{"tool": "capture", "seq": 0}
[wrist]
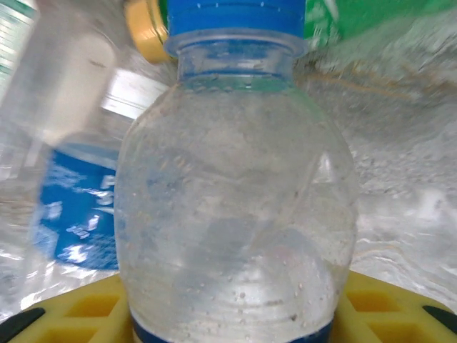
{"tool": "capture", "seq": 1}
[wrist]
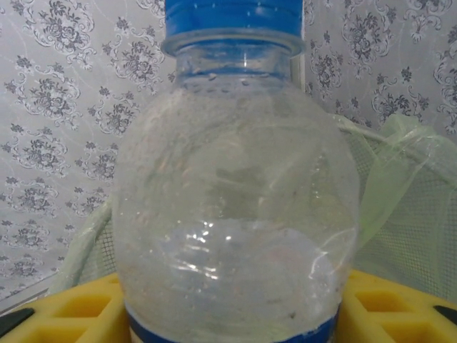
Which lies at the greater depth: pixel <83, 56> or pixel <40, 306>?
pixel <83, 56>

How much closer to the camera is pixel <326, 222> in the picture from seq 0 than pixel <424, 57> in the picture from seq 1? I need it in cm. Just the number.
17.5

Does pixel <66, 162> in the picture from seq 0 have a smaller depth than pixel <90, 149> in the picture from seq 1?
yes

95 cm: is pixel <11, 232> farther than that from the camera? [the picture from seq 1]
no

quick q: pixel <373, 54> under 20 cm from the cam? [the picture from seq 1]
no

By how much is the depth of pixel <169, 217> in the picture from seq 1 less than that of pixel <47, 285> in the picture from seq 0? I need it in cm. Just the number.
13.4

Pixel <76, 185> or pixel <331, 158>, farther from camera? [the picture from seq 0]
pixel <76, 185>

